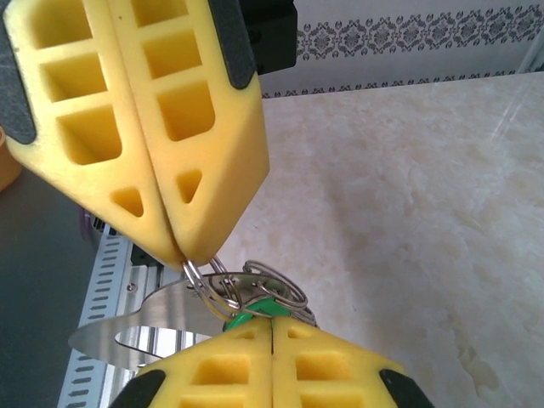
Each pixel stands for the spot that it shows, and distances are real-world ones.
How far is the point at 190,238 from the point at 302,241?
1.211 ft

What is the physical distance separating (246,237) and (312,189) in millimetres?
122

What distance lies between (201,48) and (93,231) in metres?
0.45

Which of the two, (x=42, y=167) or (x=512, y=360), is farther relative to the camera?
(x=512, y=360)

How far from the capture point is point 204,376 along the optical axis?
2.78 inches

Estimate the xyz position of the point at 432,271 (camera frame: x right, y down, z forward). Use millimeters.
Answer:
(189, 76, 394)

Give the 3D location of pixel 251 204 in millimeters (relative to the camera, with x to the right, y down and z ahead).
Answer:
(-30, -4, 471)

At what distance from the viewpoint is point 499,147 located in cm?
53.1

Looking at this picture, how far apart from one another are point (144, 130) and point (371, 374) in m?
0.06

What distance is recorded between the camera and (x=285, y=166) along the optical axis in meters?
0.52

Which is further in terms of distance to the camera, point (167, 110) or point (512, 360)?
point (512, 360)

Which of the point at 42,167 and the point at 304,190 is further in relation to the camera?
the point at 304,190

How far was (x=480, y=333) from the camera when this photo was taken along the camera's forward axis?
34.5 centimetres

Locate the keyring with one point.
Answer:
[220,288]

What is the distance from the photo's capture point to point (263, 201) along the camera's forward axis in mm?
473

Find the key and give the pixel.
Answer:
(249, 310)

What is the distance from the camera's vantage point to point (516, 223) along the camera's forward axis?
435 millimetres

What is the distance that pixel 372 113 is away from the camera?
0.60m

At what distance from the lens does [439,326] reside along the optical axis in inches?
13.84
